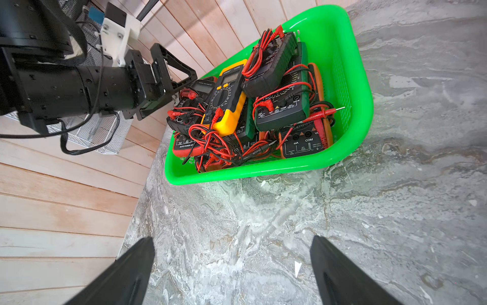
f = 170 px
which way to nudge the arm for the green basket at <322, 27>, left or right

right

What advance is still needed to bring the fingertips level with the multimeter at <227, 97>? (in millimeters) No need to be exact.

234

Up or down, going by the wrist camera, to point the end effector at the multimeter at <227, 97>?

up

What's the distance from my viewpoint to the green basket at <322, 27>? (in millimeters) No need to be exact.

283

Identify whether the end effector should move up or down in the wrist image to point at the green basket at <322, 27>.

up

Need the left-right offset of the multimeter at <227, 97> wrt the fingertips. (in millimeters) No need to be exact. Count right as positive.

-13

